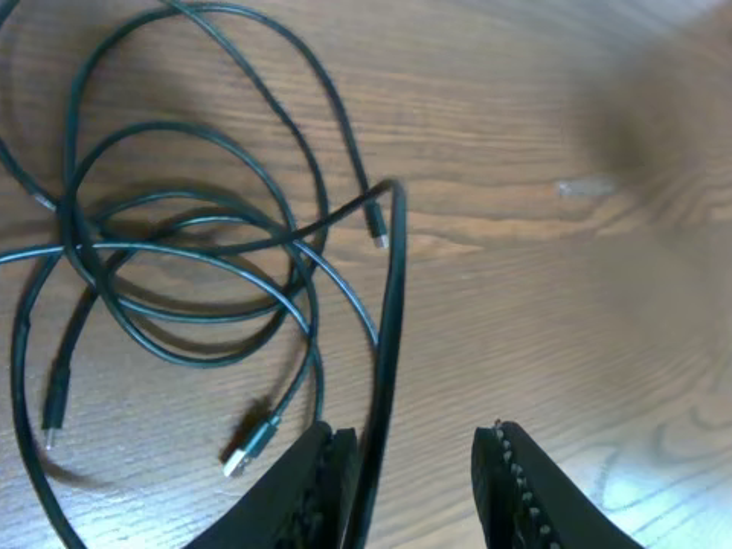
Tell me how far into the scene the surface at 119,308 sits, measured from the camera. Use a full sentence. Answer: The distance between the lens and the surface at 119,308 is 9.0 inches.
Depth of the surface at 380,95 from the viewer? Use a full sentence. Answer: Along the camera's viewing axis, the surface at 380,95 is 13.0 inches out.
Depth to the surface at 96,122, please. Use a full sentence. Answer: The distance between the lens and the surface at 96,122 is 9.7 inches.
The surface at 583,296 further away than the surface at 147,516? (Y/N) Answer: Y
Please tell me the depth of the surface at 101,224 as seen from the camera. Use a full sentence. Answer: The photo places the surface at 101,224 at a depth of 9.4 inches.
